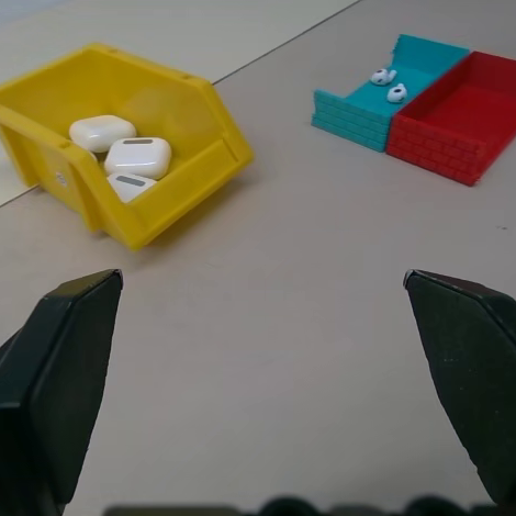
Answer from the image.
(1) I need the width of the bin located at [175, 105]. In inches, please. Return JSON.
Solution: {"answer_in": 6}
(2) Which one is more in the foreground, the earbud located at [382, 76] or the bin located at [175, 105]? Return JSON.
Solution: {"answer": "bin"}
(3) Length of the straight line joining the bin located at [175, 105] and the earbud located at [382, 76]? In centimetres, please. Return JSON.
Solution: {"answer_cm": 21}
